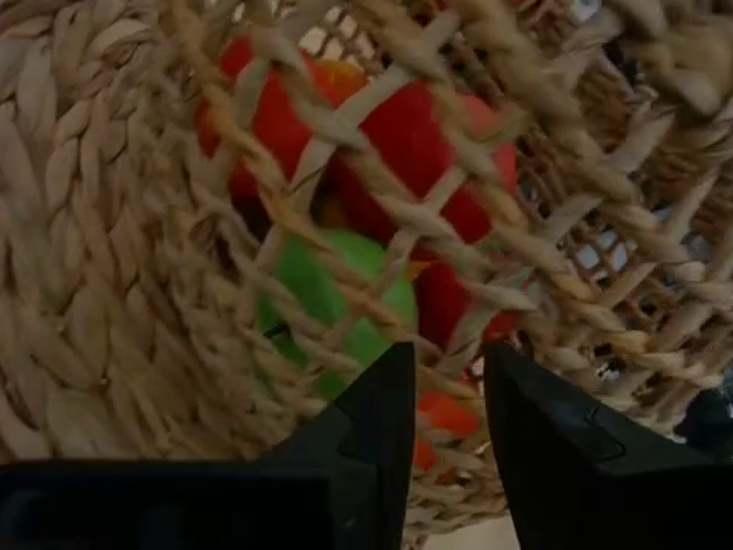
(1) For this photo, is the spot at pixel column 338, row 417 or the spot at pixel column 684, row 236 closer to the camera? Answer in JSON.
Solution: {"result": "spot at pixel column 338, row 417"}
(2) If I'm looking through this camera, how far away is the spot at pixel column 23, row 315, in centimeters? Answer in JSON.
Solution: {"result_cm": 18.0}
(3) is the spot at pixel column 697, row 119 nearer to camera compared to the spot at pixel column 228, row 161
Answer in JSON.
Solution: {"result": true}
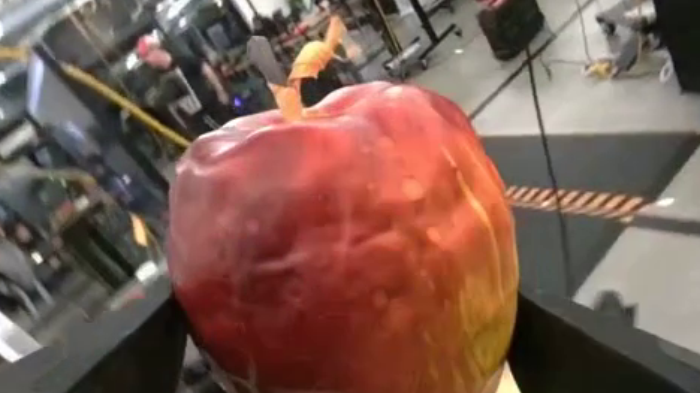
(4) For this photo, is the spot at pixel column 545, row 103 or the spot at pixel column 126, row 23 closer to the camera? Answer in JSON.
Solution: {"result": "spot at pixel column 545, row 103"}
(5) If I'm looking through this camera, how far away is the spot at pixel column 136, row 56, in centimeters? Answer in JSON.
Solution: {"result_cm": 468.1}
(6) is the spot at pixel column 560, row 112 nearer to camera compared to the spot at pixel column 458, row 359
Answer in JSON.
Solution: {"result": false}
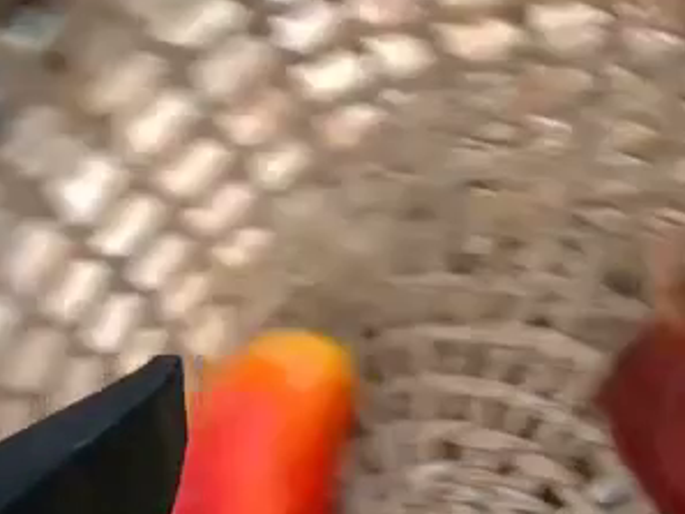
(7) For this photo, is the spot at pixel column 157, row 100 or the spot at pixel column 363, row 203 closer to the camera? Answer in JSON.
Solution: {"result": "spot at pixel column 157, row 100"}
(8) If I'm looking through this camera, how far away is the spot at pixel column 63, row 261, in centimeters? Answer in JSON.
Solution: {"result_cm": 23.8}
(9) is the spot at pixel column 393, row 303 nearer to camera compared to the spot at pixel column 259, row 512
Answer in JSON.
Solution: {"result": false}
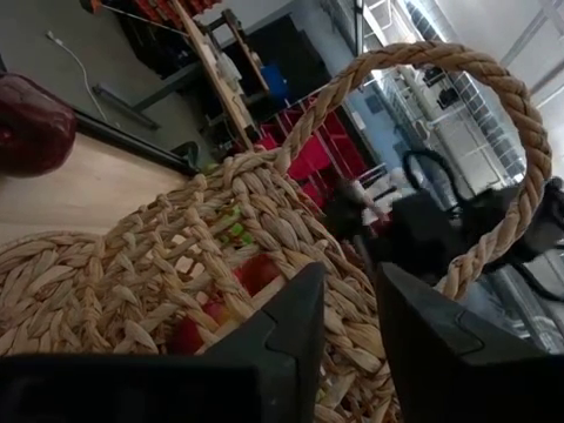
(10) For this photo, is the spot at pixel column 244, row 172 or the spot at pixel column 262, row 248 closer to the camera? Answer in JSON.
Solution: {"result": "spot at pixel column 262, row 248"}
(11) If I'm looking through this camera, how far away is the spot at pixel column 300, row 89, in centimeters? Answer in JSON.
Solution: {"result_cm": 361.2}
(12) is the spot at pixel column 207, row 61 nearer to camera compared to the spot at pixel column 234, row 351
Answer in JSON.
Solution: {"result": false}
